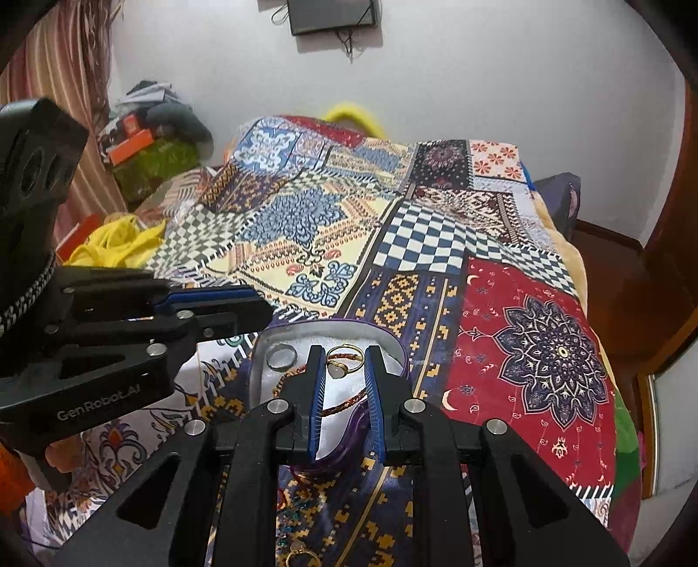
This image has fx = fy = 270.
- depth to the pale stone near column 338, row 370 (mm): 159
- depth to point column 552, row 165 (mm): 954
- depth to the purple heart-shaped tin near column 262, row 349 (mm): 171
